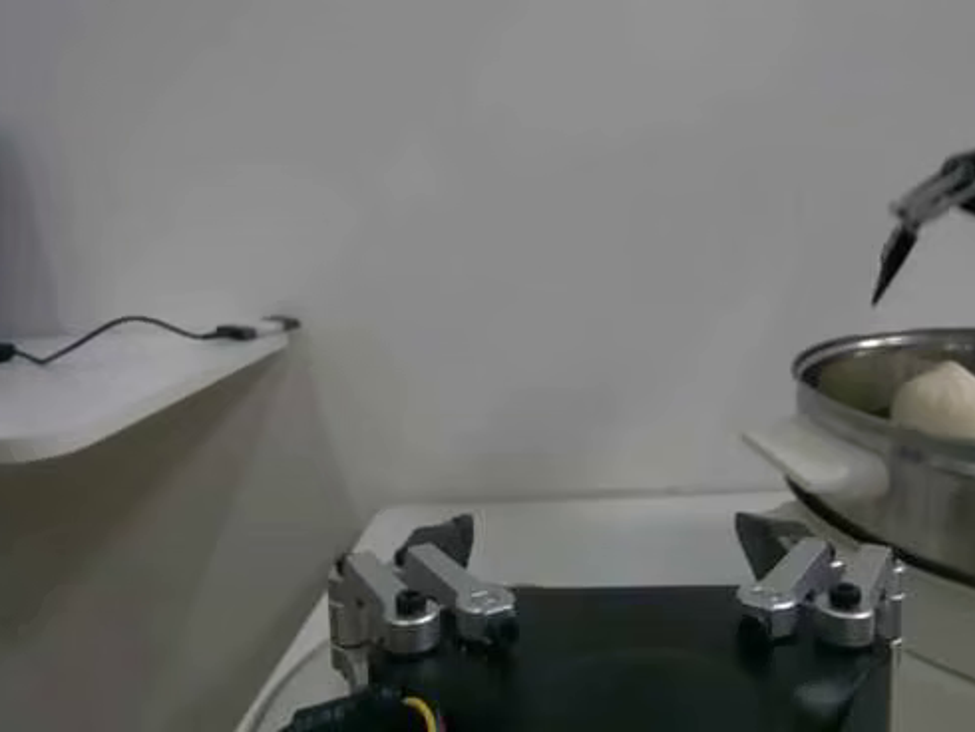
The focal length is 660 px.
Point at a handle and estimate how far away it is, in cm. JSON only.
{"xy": [830, 466], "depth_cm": 34.3}
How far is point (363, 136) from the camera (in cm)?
66.6
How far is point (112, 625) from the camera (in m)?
0.825
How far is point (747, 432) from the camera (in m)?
0.403
